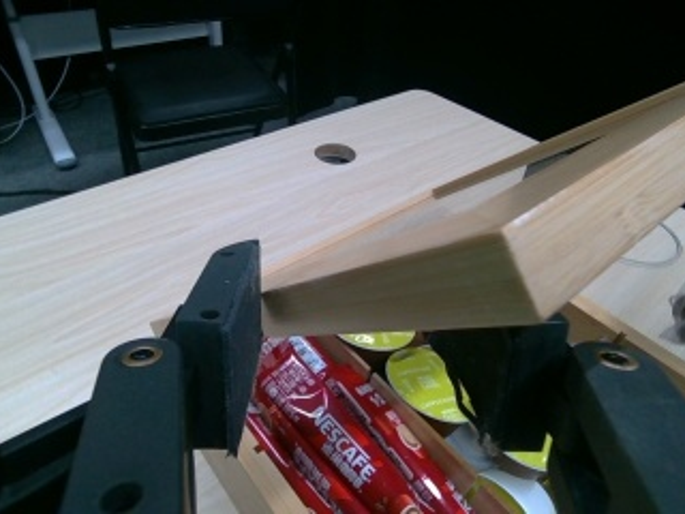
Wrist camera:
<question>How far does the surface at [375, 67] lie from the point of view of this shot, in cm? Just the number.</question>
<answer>166</answer>
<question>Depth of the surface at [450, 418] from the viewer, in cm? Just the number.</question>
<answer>23</answer>
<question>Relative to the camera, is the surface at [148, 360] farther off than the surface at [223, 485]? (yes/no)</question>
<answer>no</answer>
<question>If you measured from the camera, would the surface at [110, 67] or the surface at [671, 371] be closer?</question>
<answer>surface at [671, 371]</answer>
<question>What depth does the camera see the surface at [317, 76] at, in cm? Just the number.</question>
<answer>183</answer>
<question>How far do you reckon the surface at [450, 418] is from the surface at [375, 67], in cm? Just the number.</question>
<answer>161</answer>
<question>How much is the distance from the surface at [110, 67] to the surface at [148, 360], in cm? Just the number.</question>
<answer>113</answer>
